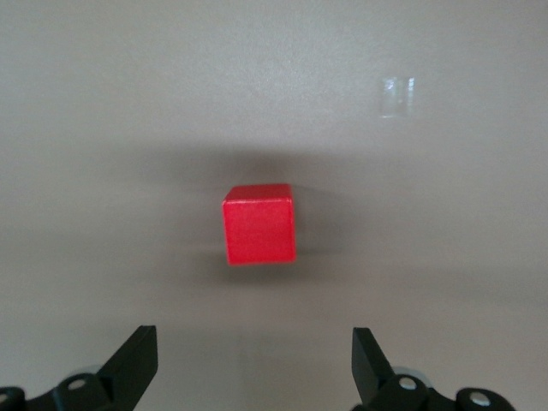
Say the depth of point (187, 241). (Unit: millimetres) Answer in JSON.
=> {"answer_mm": 296}
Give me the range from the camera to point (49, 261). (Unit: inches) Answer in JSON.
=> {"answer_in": 11.9}
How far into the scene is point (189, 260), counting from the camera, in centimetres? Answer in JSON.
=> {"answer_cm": 30.1}
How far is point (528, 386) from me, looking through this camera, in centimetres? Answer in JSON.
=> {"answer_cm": 33.5}
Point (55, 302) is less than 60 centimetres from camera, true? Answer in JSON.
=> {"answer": true}
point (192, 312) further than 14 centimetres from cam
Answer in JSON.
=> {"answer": true}
